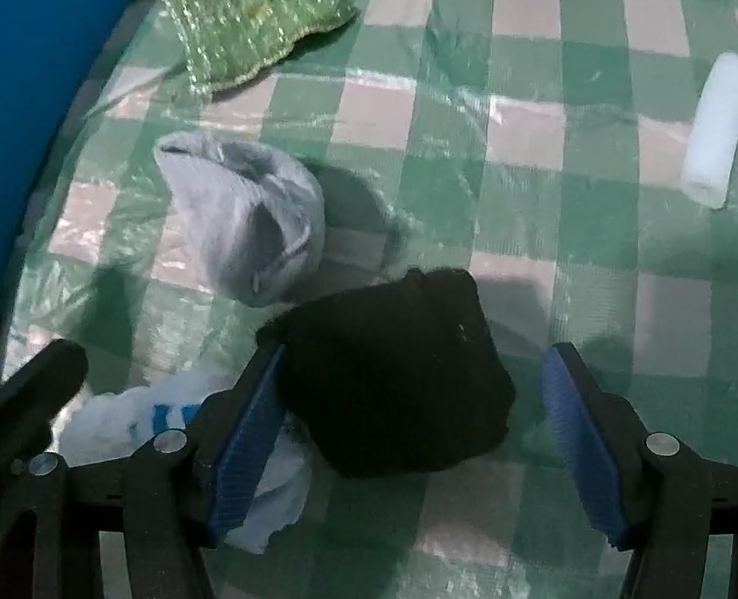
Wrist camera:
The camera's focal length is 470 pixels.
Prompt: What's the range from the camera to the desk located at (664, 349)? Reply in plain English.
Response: From the viewpoint of this photo, the desk located at (664, 349) is 0.134 metres away.

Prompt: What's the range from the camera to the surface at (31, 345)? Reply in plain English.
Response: From the viewpoint of this photo, the surface at (31, 345) is 0.172 metres away.

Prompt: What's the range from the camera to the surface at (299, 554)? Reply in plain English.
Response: From the viewpoint of this photo, the surface at (299, 554) is 0.141 metres away.

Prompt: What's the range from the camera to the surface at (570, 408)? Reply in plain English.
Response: From the viewpoint of this photo, the surface at (570, 408) is 0.094 metres away.

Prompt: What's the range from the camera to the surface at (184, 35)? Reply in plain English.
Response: From the viewpoint of this photo, the surface at (184, 35) is 0.176 metres away.

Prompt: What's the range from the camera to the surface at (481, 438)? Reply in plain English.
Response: From the viewpoint of this photo, the surface at (481, 438) is 0.112 metres away.

